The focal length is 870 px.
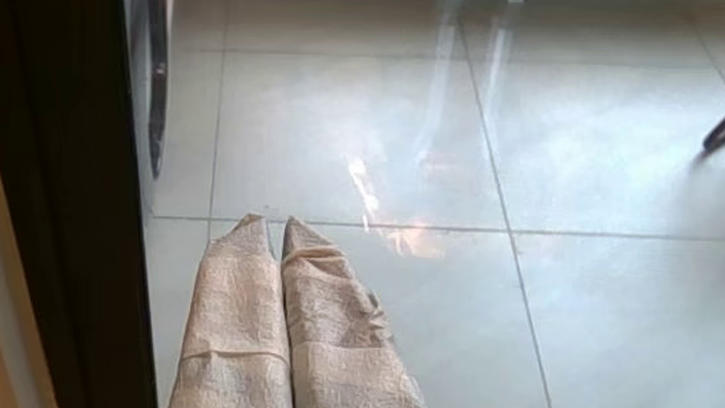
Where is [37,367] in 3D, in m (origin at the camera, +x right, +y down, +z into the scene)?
(-0.321, 0.162, 0.819)

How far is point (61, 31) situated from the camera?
0.598 metres

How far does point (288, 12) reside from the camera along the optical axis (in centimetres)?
215.0

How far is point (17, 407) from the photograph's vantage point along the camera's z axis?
75.4 cm

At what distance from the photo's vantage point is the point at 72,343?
2.712 feet

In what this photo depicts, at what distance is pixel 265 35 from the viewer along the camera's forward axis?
81.77 inches

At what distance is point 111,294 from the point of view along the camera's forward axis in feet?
2.593

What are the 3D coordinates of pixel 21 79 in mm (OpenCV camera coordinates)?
(-245, -91, 613)

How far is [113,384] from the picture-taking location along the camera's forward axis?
35.16 inches

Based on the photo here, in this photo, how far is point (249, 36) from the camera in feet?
6.775

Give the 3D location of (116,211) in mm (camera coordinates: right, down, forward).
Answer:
(-208, 7, 723)

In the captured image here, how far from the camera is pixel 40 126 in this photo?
0.650m
